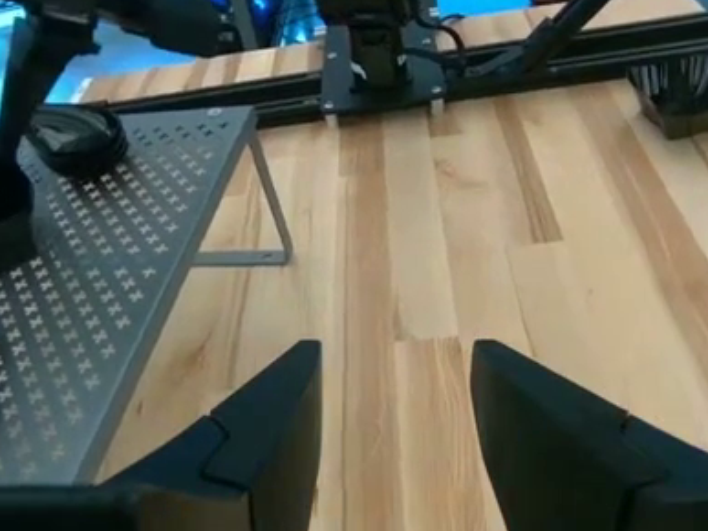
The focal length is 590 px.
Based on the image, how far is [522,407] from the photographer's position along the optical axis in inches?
3.27

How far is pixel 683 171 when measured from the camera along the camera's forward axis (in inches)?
18.80

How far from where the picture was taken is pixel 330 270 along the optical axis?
46.5 centimetres

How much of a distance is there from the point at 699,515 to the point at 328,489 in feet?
1.029

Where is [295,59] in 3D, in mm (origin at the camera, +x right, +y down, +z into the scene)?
(-72, -252, 725)

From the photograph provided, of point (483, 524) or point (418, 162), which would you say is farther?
point (418, 162)

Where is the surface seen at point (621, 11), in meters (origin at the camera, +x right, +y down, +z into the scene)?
(0.301, -0.285, 0.667)

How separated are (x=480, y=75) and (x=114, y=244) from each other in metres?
0.414

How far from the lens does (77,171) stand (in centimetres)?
35.3

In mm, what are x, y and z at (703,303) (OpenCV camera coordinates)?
(228, 24, 388)

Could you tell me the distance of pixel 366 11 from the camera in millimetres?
536

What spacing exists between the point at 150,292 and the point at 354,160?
317mm

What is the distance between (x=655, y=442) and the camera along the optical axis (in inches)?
2.67

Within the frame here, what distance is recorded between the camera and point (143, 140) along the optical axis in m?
0.381

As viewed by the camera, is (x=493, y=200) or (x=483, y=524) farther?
(x=493, y=200)

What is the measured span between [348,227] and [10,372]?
0.289m

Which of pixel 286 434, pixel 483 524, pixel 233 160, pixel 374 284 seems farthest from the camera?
pixel 374 284

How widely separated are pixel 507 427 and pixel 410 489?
0.265m

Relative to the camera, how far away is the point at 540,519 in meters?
0.078

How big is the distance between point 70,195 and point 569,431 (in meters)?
0.346

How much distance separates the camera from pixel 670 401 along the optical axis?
0.344m

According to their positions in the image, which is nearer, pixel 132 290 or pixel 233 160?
pixel 132 290

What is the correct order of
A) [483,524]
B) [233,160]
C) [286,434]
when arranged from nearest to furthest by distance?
[286,434], [483,524], [233,160]
